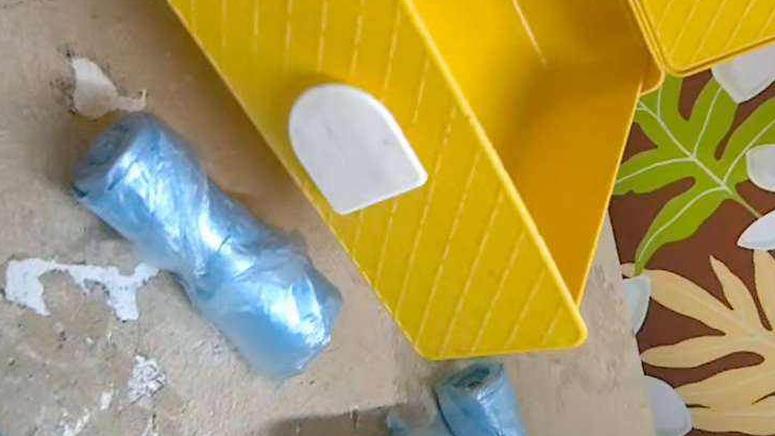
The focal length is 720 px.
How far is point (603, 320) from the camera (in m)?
0.624
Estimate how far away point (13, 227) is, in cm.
22.2
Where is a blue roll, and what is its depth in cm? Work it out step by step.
Location: (245, 270)
Edge pixels: (101, 135), (322, 349)
Size in the image = sqrt((322 - 101)**2 + (349 - 135)**2) = 308 px
Physical size ~ 10.5 cm
Depth = focal length * physical size / size in the image = 720 * 10.5 / 308 = 24.5 cm
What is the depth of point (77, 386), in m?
0.227
